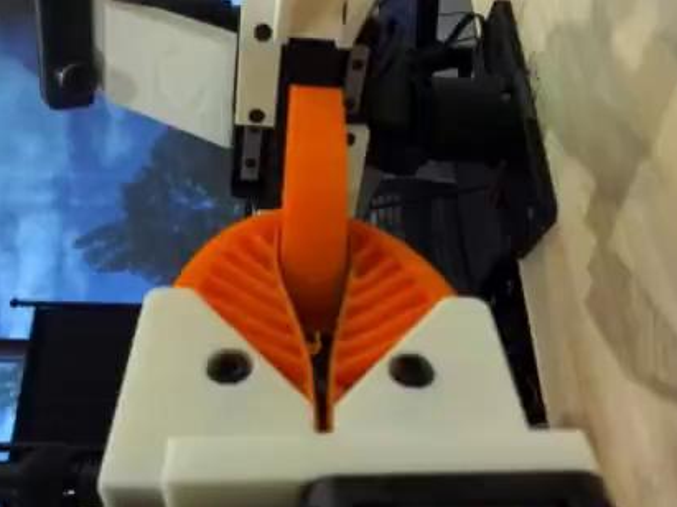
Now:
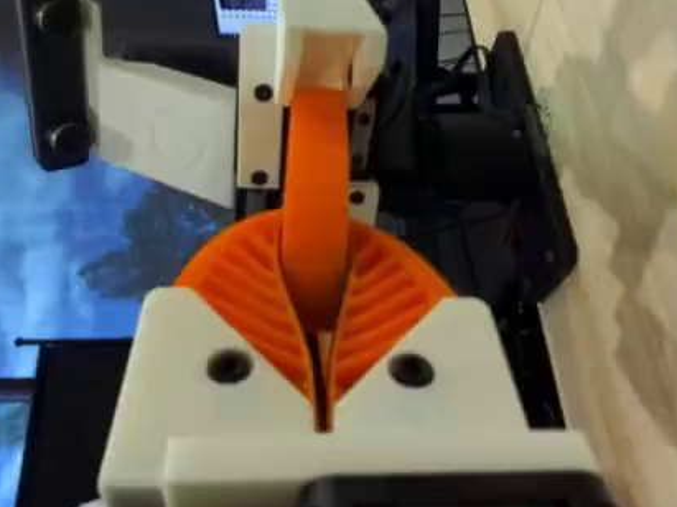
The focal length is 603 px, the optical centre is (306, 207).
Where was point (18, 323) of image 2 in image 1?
[13, 287]
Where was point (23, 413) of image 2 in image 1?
[17, 373]
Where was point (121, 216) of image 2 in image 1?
[117, 189]
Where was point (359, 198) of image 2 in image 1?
[351, 142]
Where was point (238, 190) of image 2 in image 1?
[235, 129]
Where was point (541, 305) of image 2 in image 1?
[521, 262]
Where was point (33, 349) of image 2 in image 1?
[28, 311]
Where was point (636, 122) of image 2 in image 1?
[616, 81]
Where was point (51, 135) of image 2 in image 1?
[59, 74]
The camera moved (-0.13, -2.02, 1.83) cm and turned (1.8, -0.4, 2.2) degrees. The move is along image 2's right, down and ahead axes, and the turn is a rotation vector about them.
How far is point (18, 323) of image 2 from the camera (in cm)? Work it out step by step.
Same point in image 1: (13, 287)
Lens distortion: small
Corrected for the turn = (13, 287) rotated by (-1.8, 0.4, -2.2) degrees = (20, 317)
Parallax in y = 317 - 323 = -6 px, too small to triangulate
Estimated depth ~ 218.4 cm
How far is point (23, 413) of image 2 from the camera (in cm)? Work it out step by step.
Same point in image 1: (17, 373)
Lens distortion: small
Corrected for the turn = (17, 373) rotated by (-1.8, 0.4, -2.2) degrees = (26, 404)
Parallax in y = 404 - 413 = -9 px, too small to triangulate
Estimated depth ~ 210.8 cm
